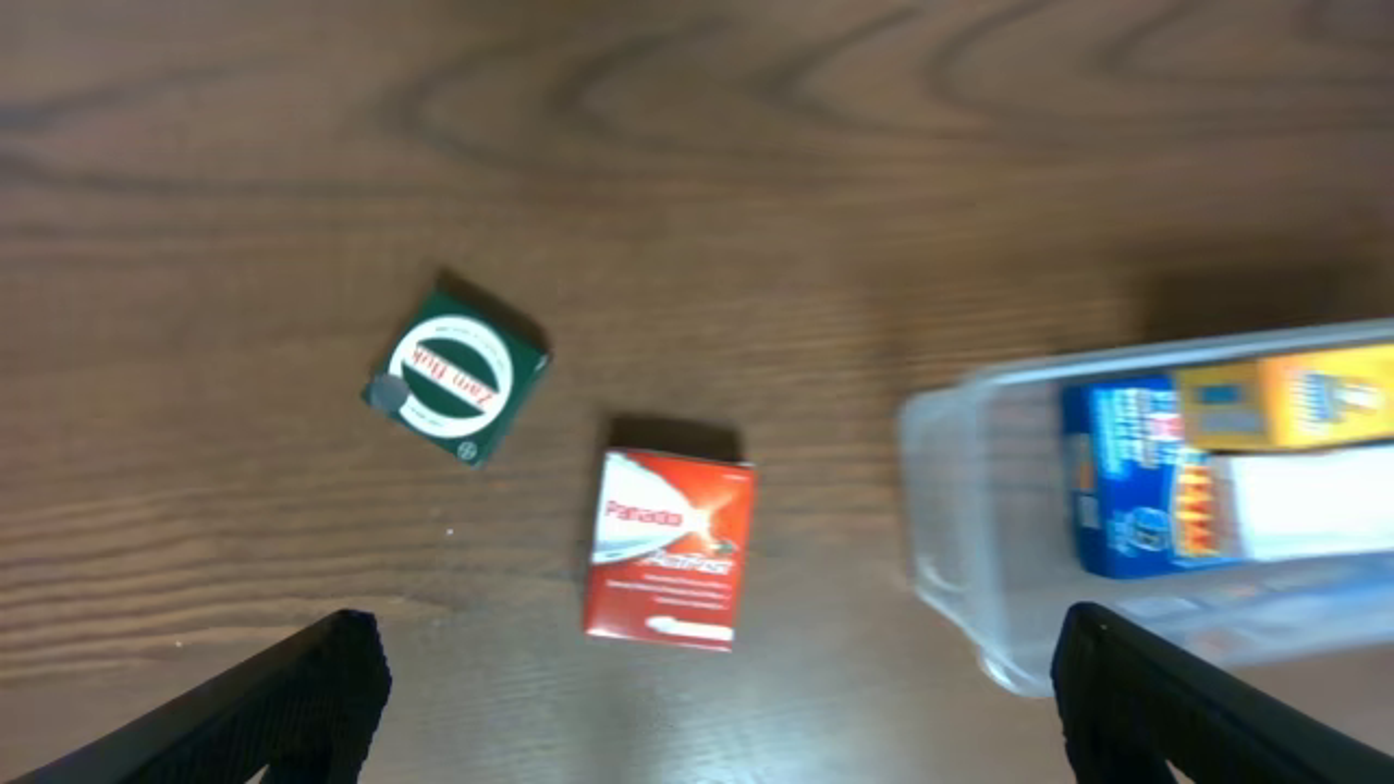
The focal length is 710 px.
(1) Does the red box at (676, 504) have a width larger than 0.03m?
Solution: Yes.
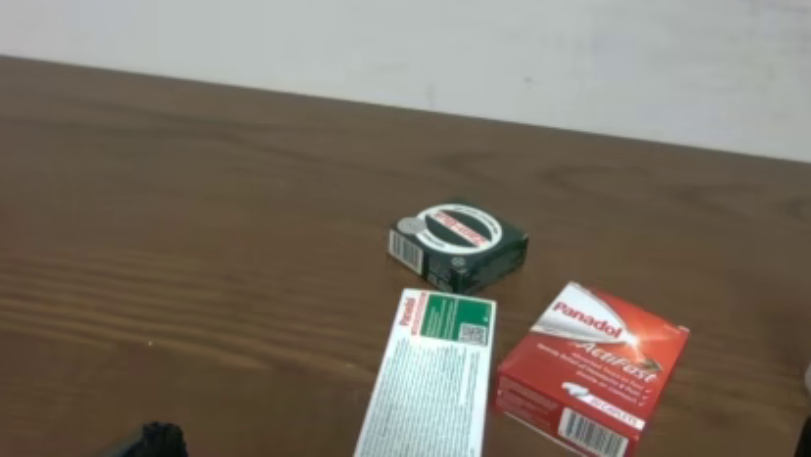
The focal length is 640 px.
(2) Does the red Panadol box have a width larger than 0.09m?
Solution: No.
